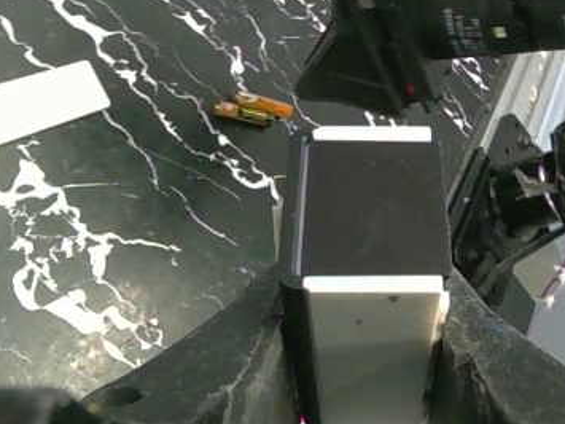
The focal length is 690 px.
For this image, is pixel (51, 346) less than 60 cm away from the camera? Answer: Yes
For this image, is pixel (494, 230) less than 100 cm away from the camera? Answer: Yes
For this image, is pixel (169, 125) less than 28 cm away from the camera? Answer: No
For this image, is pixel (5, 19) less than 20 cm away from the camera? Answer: No
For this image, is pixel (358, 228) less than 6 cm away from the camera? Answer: No
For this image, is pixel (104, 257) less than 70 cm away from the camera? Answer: Yes
